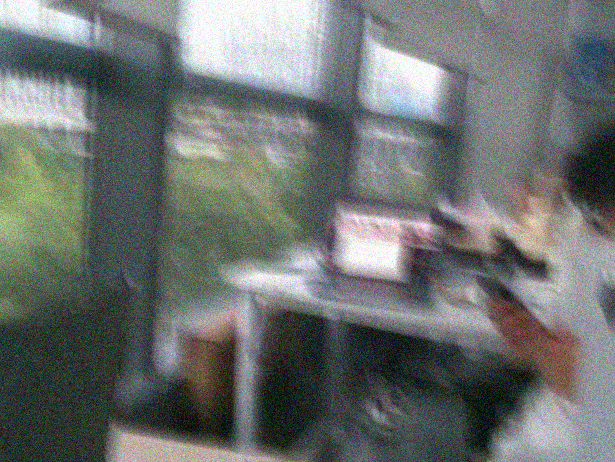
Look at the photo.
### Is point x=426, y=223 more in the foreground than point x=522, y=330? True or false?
False.

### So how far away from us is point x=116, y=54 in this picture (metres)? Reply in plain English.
Roughly 1.55 m from the viewpoint.

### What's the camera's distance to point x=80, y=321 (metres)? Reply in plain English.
The camera is 0.08 m from point x=80, y=321.

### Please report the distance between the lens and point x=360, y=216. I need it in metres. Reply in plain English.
Roughly 1.79 m from the viewpoint.

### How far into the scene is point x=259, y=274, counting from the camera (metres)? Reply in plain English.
Around 1.71 m.

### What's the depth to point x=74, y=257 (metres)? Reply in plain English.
Looks like 1.59 m.

